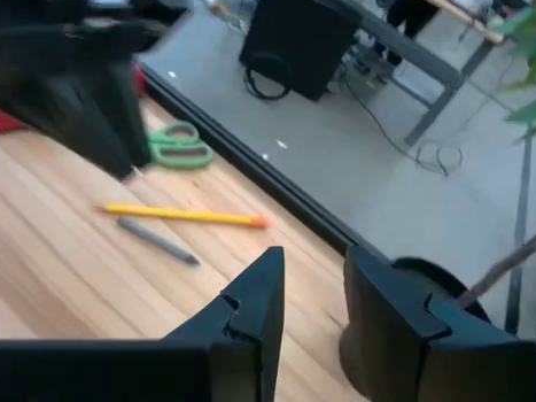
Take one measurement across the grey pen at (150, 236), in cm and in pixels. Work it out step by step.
True span ≈ 8.7 cm
Edges: (118, 218), (197, 263)
Span in pixels = √((197 − 118)² + (263 − 218)²) = 91 px
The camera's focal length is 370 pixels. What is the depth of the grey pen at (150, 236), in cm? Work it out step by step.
Depth = focal length × true span / span in pixels = 370 × 8.7 / 91 = 35.4 cm
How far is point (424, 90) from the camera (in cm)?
284.1
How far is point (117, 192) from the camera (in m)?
0.38
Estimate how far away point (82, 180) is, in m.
0.37
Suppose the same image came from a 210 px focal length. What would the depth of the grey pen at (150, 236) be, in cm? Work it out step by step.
Depth = focal length × true span / span in pixels = 210 × 8.7 / 91 = 20.1 cm
